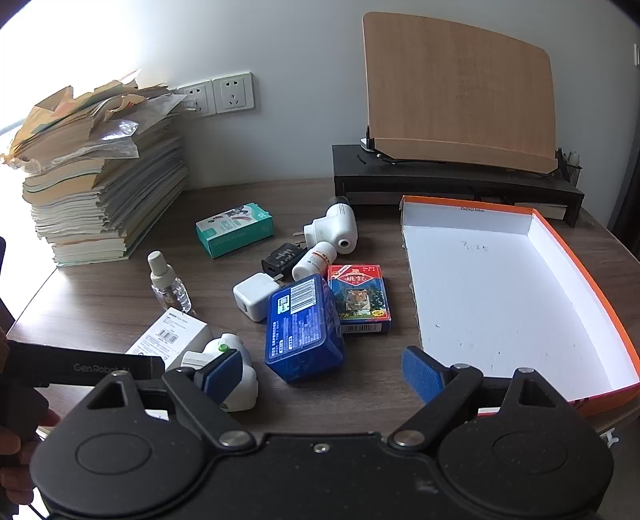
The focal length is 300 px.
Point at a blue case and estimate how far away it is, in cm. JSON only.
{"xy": [301, 327], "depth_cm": 23.9}
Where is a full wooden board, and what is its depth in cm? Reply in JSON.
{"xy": [460, 87], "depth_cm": 39.5}
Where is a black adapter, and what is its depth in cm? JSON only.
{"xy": [282, 258], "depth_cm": 35.5}
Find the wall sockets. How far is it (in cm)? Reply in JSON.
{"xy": [217, 95], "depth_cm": 51.0}
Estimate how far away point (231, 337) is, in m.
0.236
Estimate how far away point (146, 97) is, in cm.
39.4
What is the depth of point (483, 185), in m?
0.405
